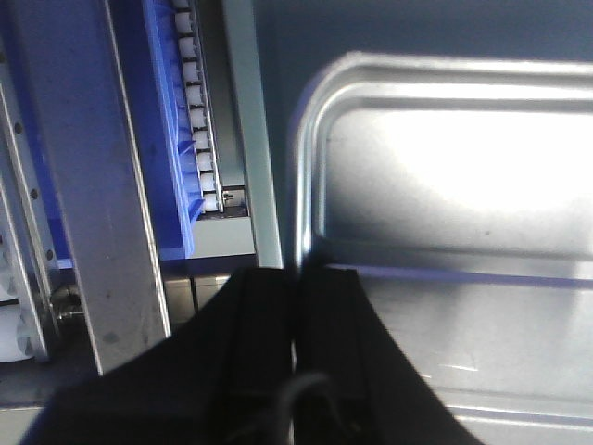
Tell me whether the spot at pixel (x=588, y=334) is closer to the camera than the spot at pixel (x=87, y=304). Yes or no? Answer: yes
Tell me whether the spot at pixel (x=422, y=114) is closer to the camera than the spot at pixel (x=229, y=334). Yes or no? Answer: no
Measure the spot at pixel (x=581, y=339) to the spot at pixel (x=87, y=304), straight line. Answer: The spot at pixel (x=87, y=304) lies at a distance from the spot at pixel (x=581, y=339) of about 20.9 centimetres.
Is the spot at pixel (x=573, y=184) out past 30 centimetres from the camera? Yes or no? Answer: no
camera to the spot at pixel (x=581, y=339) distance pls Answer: The spot at pixel (x=581, y=339) lies at roughly 14.5 centimetres from the camera.
